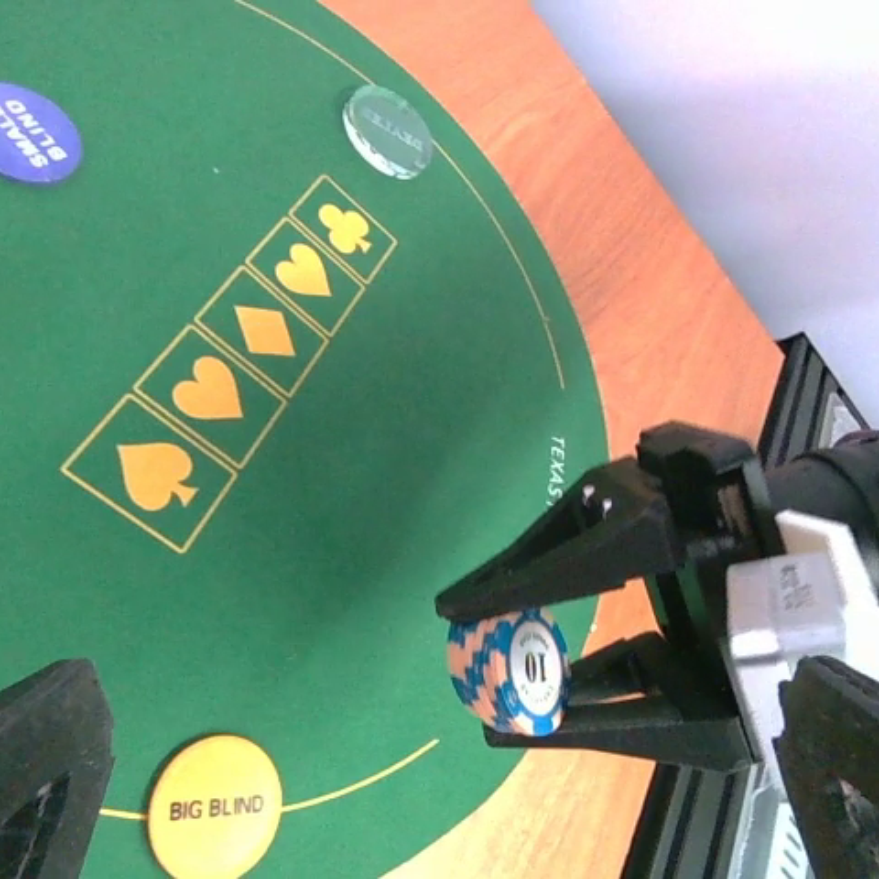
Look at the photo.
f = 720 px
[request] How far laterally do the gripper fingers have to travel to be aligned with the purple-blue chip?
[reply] 17.6 cm left
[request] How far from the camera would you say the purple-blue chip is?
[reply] 29.4 cm
